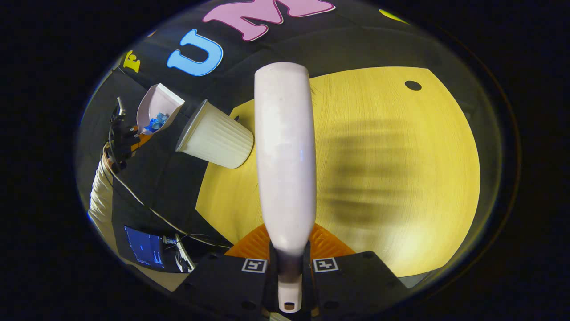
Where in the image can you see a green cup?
I don't see the green cup anywhere in the frame.
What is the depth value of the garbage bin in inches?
16.1 inches
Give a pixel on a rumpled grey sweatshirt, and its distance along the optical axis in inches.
This photo doesn't show any rumpled grey sweatshirt.
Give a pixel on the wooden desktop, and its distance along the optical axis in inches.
(401, 178), 8.2 inches
